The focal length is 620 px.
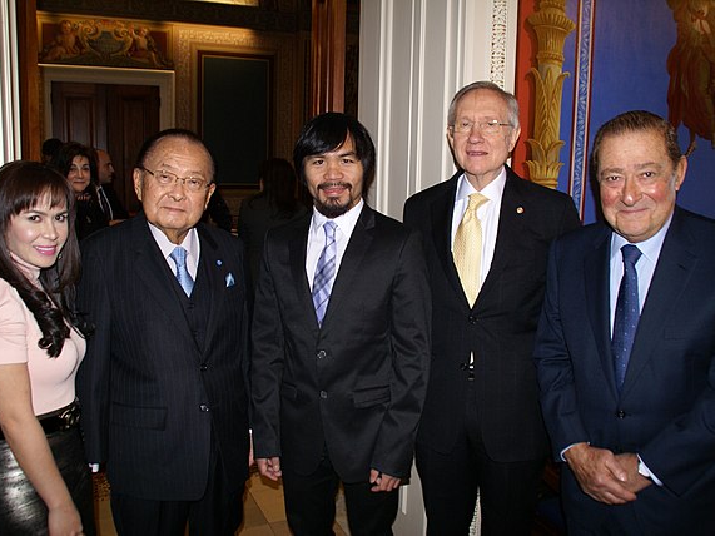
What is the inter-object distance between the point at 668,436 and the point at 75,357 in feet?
5.63

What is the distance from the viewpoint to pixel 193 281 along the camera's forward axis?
207 centimetres

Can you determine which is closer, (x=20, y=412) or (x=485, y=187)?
(x=20, y=412)

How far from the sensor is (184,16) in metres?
9.51

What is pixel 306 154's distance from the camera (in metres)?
2.12

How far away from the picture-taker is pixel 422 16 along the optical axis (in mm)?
2884

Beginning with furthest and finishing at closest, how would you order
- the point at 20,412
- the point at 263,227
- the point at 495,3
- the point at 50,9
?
the point at 50,9 > the point at 263,227 > the point at 495,3 > the point at 20,412

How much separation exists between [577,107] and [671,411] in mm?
1589

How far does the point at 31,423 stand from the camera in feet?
5.43

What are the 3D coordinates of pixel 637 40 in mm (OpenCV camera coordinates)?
(1277, -1036, 2843)

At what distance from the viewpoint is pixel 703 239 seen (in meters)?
1.79

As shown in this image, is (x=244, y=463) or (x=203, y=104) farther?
(x=203, y=104)

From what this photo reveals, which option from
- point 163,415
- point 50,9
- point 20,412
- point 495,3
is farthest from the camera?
point 50,9

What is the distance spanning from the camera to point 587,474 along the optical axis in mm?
1867

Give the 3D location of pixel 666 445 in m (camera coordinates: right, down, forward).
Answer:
(0.85, 0.49, 1.72)

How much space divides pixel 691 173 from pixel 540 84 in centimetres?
77

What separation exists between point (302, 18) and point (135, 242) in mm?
8898

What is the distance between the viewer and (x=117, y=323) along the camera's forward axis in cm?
194

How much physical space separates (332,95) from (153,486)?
84.8 inches

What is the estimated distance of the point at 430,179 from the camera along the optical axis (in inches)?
114

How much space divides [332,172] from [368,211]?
20cm

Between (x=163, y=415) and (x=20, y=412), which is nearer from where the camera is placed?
(x=20, y=412)

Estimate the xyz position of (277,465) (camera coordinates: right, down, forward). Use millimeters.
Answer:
(-285, 700, 2186)
